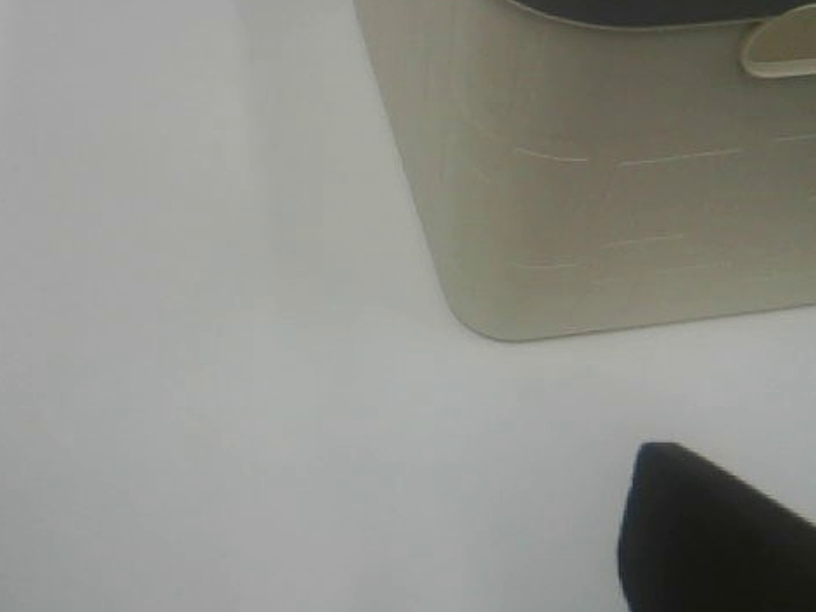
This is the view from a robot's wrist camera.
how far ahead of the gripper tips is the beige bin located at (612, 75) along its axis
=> ~18.2cm.
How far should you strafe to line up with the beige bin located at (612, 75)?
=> Right by 10.6cm.
